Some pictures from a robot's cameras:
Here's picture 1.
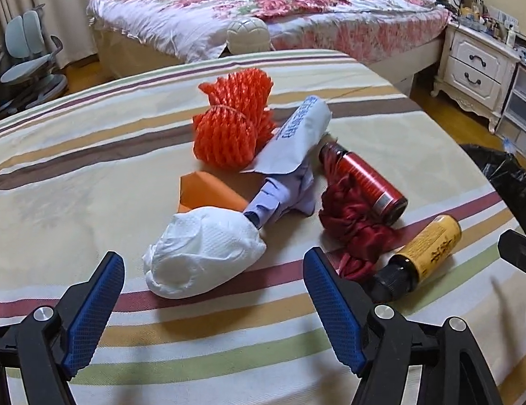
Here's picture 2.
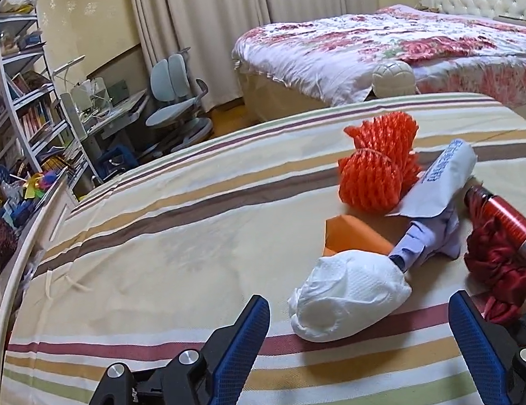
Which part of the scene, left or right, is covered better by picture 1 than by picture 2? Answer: right
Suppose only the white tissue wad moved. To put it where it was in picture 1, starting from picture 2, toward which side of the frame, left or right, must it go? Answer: left
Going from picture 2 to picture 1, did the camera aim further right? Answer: yes
